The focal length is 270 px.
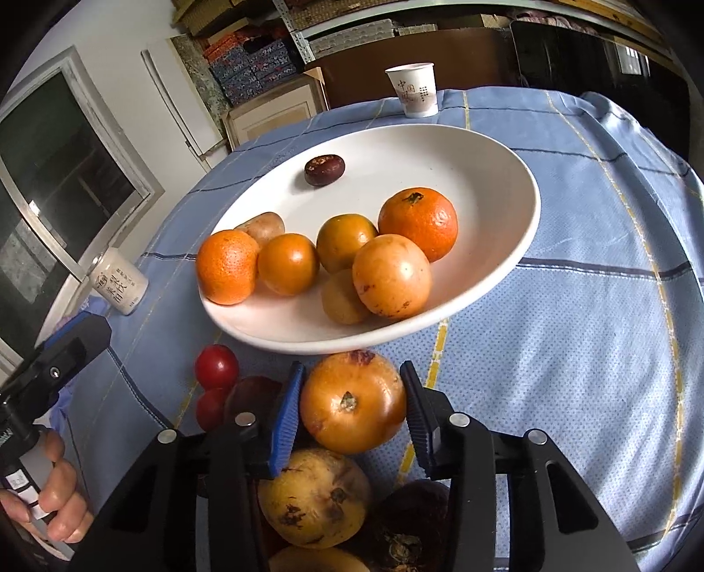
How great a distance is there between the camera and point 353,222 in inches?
5.67

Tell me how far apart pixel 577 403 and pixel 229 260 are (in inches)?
7.88

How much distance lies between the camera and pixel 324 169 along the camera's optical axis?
9.56 inches

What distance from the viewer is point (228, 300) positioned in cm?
15.5

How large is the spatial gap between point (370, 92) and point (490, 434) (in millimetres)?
1320

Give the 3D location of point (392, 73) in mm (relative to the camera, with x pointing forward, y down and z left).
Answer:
(288, -327, -56)

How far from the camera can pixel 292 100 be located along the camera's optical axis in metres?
1.026

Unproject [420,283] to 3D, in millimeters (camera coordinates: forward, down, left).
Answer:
(113, -7, -28)

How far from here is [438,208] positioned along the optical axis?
0.425 ft

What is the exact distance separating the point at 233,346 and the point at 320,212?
13.7 cm

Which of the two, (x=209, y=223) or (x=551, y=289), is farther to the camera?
(x=209, y=223)

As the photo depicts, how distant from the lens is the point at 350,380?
100 millimetres

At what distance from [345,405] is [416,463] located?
4.7 cm

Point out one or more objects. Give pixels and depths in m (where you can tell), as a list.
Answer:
- table [571, 334]: 0.108 m
- orange fruit [352, 407]: 0.097 m
- white plate [505, 246]

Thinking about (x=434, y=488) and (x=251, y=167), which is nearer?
(x=434, y=488)

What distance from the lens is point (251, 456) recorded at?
0.210 feet

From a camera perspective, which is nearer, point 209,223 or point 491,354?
point 491,354

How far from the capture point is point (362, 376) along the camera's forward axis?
0.101 meters
